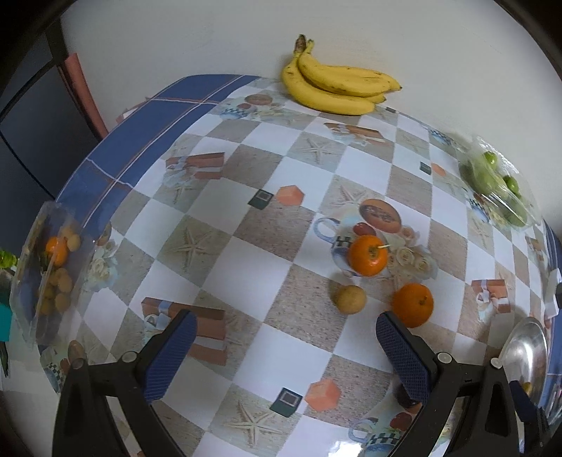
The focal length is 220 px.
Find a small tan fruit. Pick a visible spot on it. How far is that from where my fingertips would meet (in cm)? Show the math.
Where the fingertips would meet: pixel (284, 303), depth ≈ 13.1 cm
Small tan fruit: pixel (350, 299), depth ≈ 16.7 cm
Forward = object depth - fingertip depth = 16.7 - 13.1 = 3.6 cm
Right of the fingertips ≈ 5.3 cm
Down from the fingertips ≈ 0.7 cm
Total distance = sqrt(forward^2 + right^2 + down^2) = sqrt(3.6^2 + 5.3^2 + 0.7^2) = 6.4 cm
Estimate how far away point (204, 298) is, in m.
0.187
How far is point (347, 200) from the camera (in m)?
0.231
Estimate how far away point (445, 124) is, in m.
0.293
